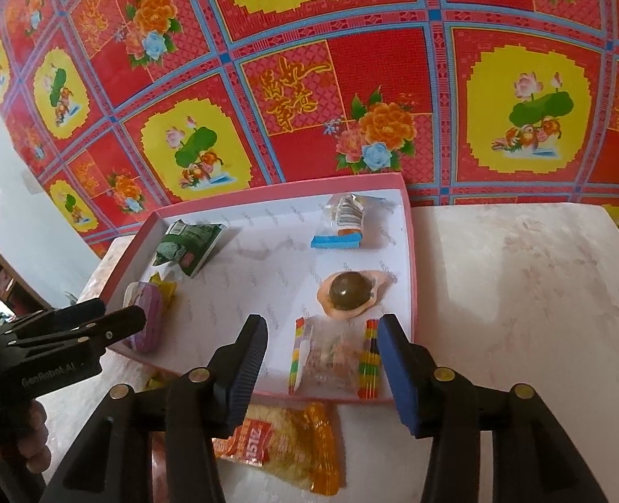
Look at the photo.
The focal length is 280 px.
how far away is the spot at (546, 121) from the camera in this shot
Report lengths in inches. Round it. Estimated at 5 inches.
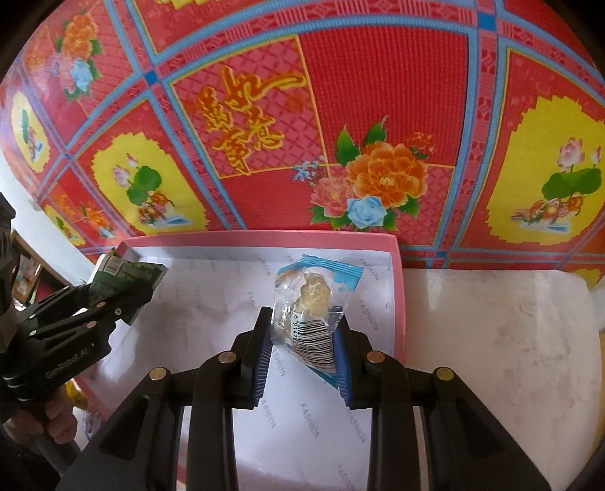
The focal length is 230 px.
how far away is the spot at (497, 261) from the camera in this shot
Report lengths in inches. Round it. Estimated at 5 inches.
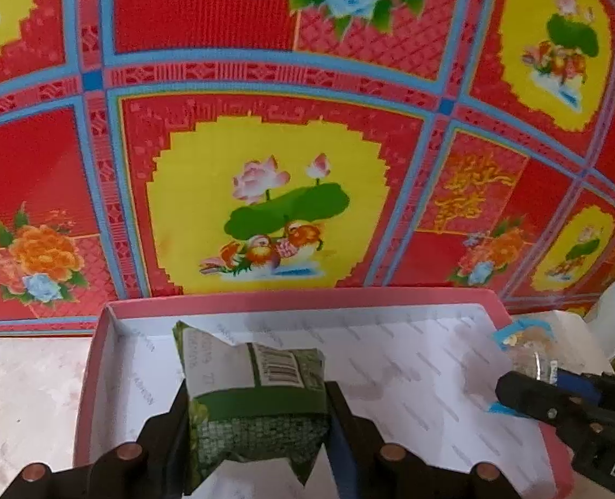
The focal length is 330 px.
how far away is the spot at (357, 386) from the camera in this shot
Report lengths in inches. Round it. Estimated at 7 inches.
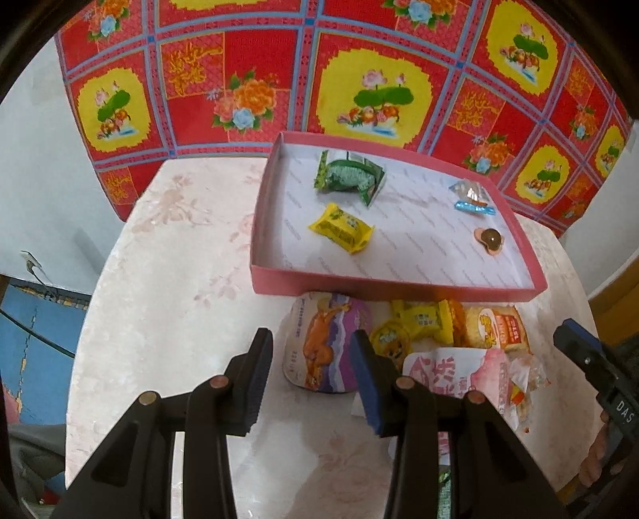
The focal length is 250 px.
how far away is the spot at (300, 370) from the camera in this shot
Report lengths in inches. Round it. Estimated at 5 inches.
